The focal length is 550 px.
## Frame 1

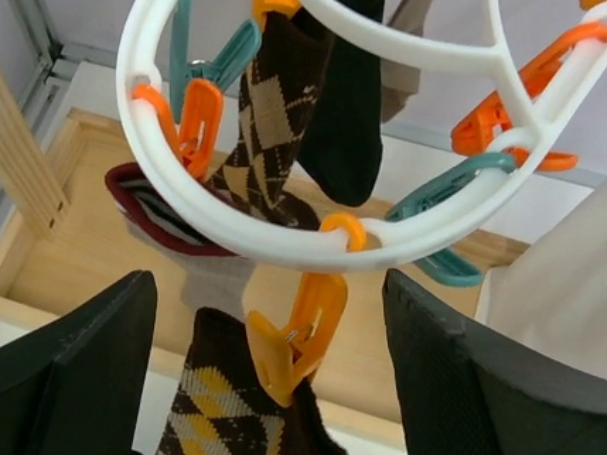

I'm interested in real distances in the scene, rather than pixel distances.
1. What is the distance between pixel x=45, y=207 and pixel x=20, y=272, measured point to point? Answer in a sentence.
Measured in 3D, the distance from pixel x=45, y=207 to pixel x=20, y=272 is 8.0 centimetres.
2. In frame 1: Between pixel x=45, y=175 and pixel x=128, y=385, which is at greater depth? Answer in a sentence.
Depth comparison of pixel x=45, y=175 and pixel x=128, y=385: the farther is pixel x=45, y=175.
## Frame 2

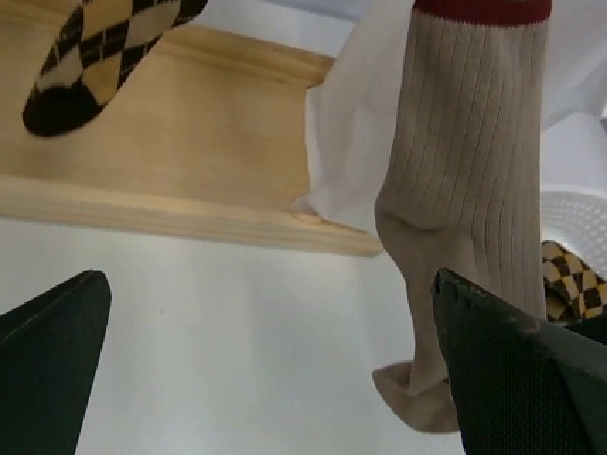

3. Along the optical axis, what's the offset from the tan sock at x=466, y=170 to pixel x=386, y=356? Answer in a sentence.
Behind the tan sock at x=466, y=170, at a greater camera distance, sits pixel x=386, y=356, by 32.3 centimetres.
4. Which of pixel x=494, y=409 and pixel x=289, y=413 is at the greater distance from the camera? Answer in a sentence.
Between pixel x=494, y=409 and pixel x=289, y=413, the greater distance from the camera belongs to pixel x=289, y=413.
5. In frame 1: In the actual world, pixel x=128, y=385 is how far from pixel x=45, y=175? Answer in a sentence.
A straight line from pixel x=128, y=385 to pixel x=45, y=175 would be 45.1 centimetres long.
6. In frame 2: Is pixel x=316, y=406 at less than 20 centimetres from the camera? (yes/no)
No.
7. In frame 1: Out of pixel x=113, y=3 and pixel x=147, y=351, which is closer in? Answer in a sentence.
Of the two, pixel x=113, y=3 and pixel x=147, y=351, the one nearest the camera is pixel x=147, y=351.
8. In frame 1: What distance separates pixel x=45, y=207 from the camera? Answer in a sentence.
The estimated depth of pixel x=45, y=207 from the camera is 53.6 centimetres.
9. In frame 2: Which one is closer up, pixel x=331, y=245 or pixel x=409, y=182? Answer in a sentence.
When pixel x=331, y=245 and pixel x=409, y=182 are compared by distance to the camera, the closer is pixel x=409, y=182.
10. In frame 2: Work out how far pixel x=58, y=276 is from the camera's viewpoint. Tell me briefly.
Pixel x=58, y=276 lies at roughly 47.1 centimetres from the camera.
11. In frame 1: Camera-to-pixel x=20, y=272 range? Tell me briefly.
In camera coordinates, pixel x=20, y=272 has a depth of 55.7 centimetres.
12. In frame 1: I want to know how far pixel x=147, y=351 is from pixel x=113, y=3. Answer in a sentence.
The direct distance between pixel x=147, y=351 and pixel x=113, y=3 works out to 59.6 centimetres.
